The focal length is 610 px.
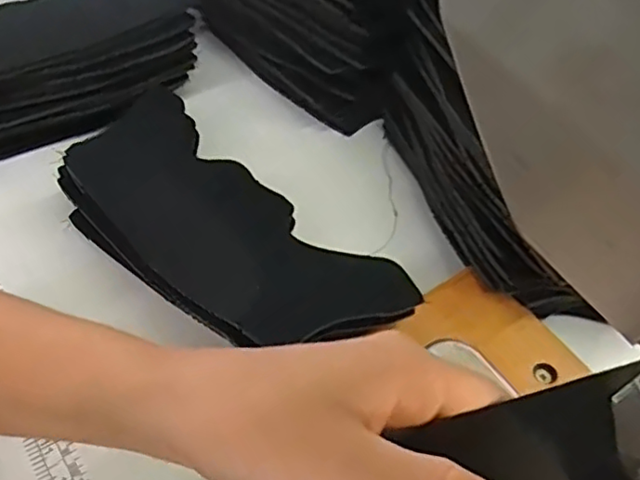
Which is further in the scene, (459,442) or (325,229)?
(325,229)

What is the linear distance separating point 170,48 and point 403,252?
0.24 m

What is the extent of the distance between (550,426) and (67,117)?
411 millimetres

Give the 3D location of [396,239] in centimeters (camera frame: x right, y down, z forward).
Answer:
(5.6, 0.0, 49.5)

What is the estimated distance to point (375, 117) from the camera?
566 mm

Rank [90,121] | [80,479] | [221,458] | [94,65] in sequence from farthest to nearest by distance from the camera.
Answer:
[90,121], [94,65], [80,479], [221,458]

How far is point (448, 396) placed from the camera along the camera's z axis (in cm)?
19.1

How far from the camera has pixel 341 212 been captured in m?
0.50

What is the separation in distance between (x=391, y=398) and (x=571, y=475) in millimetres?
51

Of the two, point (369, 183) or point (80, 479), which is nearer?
point (80, 479)

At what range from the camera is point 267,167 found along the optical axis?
0.51 metres

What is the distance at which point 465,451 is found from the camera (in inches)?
7.32

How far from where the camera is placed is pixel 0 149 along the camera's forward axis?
453 mm

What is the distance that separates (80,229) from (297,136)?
214 millimetres

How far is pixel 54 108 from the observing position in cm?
44.2

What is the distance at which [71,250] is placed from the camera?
0.42m

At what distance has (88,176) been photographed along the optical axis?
393 millimetres

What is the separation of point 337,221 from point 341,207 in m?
0.01

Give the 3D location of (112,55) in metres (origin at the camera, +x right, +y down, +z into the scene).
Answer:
(-0.154, -0.138, 0.441)

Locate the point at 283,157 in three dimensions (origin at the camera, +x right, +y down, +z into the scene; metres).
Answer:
(-0.033, -0.069, 0.522)

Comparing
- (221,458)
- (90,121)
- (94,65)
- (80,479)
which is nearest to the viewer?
(221,458)

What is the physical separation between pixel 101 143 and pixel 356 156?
22.6 cm

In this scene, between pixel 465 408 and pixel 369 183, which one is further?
pixel 369 183
